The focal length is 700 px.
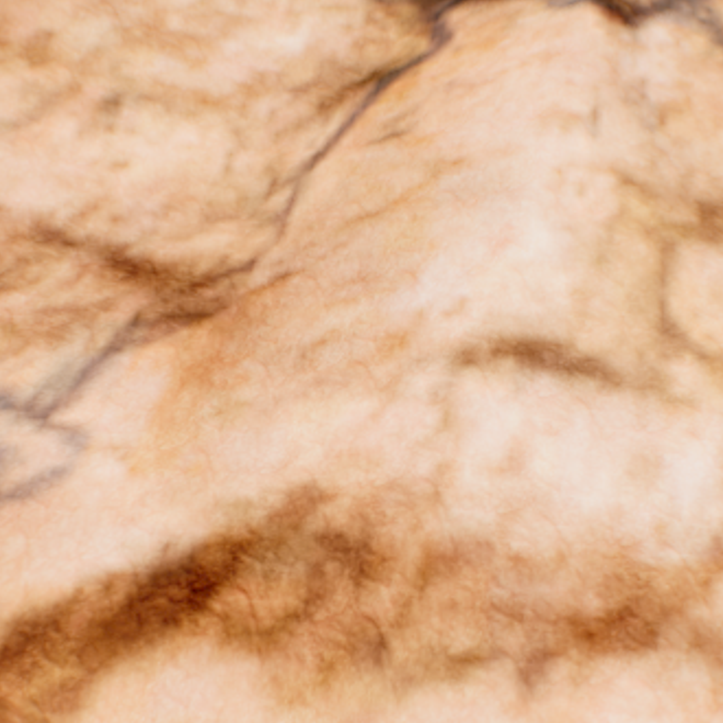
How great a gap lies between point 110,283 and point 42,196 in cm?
58

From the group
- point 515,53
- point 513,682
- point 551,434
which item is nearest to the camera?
point 513,682

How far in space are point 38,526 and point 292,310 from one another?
1.21m

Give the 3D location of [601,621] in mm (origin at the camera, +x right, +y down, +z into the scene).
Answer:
(675, 736, 1883)

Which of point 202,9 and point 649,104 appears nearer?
point 649,104

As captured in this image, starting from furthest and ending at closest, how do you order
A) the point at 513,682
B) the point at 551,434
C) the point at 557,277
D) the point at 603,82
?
the point at 603,82 → the point at 557,277 → the point at 551,434 → the point at 513,682

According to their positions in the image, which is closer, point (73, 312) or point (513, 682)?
point (513, 682)

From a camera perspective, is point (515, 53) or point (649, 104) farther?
point (515, 53)

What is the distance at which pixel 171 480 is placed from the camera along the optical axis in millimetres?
2219

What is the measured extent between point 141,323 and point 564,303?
1.60 metres

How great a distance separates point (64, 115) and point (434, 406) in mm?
2331

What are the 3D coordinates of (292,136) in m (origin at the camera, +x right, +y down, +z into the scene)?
(-0.33, -1.05, 3.61)

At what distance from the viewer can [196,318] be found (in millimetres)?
2822

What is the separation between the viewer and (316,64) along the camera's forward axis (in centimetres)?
383

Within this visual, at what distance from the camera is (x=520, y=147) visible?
115 inches

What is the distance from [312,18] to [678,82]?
1.85 meters

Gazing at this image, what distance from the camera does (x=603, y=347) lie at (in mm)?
2419

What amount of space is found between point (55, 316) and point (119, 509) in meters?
1.04

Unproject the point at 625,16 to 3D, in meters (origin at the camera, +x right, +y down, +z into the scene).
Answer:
(1.20, -1.52, 3.48)

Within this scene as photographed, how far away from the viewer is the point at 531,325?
2.39 m

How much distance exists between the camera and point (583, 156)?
114 inches

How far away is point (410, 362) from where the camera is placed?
2.36 metres

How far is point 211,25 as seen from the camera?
381cm
